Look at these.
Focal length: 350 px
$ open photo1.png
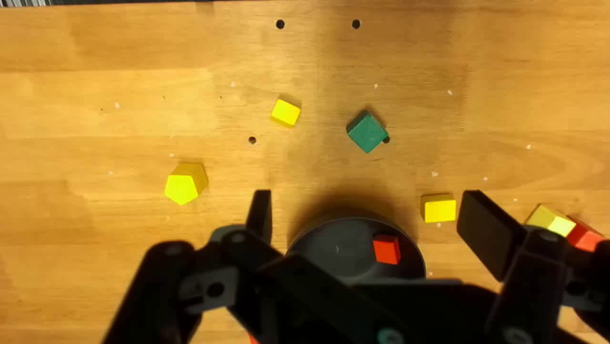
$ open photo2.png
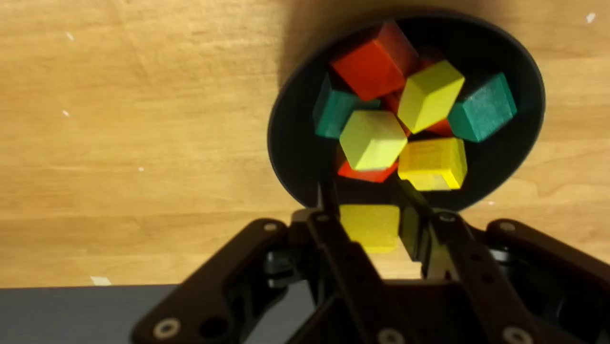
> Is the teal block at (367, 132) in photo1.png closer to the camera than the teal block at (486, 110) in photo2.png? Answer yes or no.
no
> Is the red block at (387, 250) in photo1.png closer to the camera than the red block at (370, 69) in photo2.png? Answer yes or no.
no
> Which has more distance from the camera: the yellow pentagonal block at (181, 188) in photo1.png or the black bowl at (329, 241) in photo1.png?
the black bowl
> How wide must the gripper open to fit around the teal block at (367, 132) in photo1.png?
3.6 cm
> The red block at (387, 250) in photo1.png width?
3.1 cm
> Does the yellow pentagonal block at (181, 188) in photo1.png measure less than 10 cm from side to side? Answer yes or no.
yes
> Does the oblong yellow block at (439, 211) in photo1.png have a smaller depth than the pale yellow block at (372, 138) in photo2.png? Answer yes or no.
no
